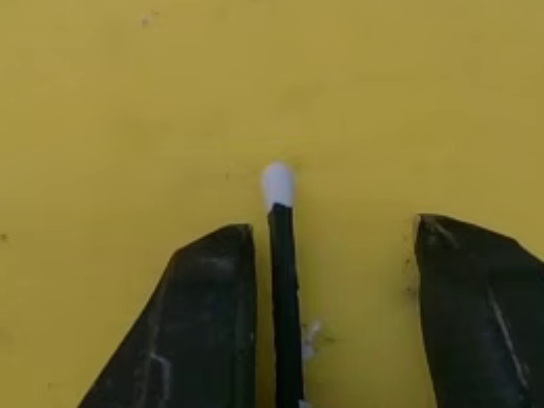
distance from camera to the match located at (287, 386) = 93 mm
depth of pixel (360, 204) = 109 mm
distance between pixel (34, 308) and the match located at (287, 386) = 32 mm
